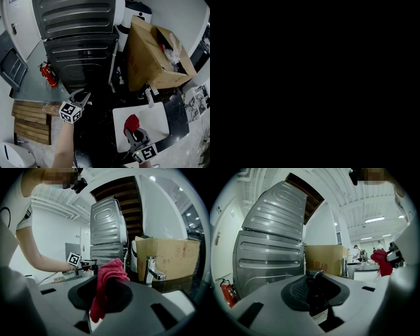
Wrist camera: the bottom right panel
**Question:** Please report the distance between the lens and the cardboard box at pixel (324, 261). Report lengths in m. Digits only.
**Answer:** 0.485

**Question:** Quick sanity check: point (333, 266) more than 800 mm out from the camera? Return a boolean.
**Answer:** False

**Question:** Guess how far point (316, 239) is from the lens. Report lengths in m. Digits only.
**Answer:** 1.419

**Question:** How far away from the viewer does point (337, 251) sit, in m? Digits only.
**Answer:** 0.437

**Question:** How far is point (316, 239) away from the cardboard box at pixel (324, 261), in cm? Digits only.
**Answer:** 103.2

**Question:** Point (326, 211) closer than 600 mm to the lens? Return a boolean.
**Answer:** False

